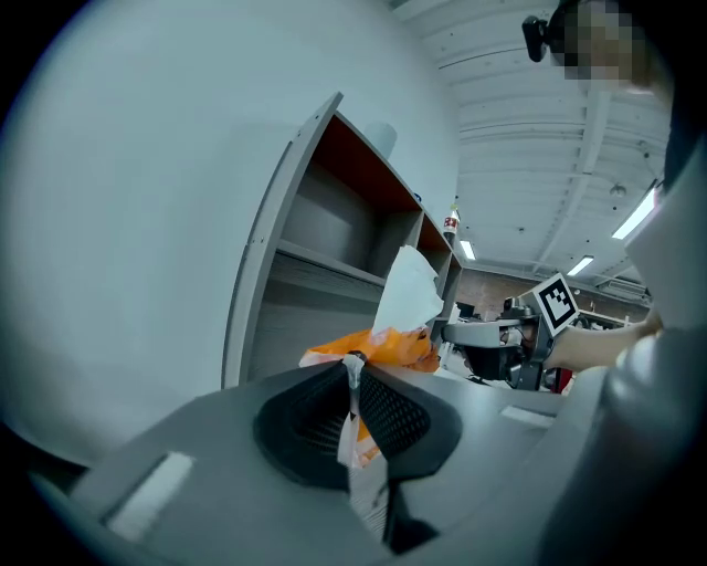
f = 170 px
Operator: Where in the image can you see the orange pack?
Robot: (x=381, y=346)
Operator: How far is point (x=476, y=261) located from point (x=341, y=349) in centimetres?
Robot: Approx. 589.7 centimeters
